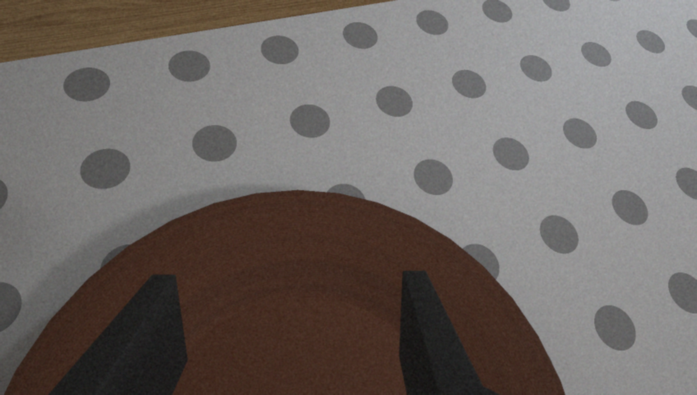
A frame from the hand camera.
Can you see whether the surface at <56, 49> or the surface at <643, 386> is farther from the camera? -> The surface at <56, 49>
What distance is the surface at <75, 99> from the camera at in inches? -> 10.0 inches
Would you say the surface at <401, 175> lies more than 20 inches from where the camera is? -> No
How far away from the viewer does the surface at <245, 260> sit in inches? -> 8.7 inches
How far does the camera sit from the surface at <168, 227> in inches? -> 8.4 inches
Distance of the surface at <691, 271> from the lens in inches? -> 10.7 inches
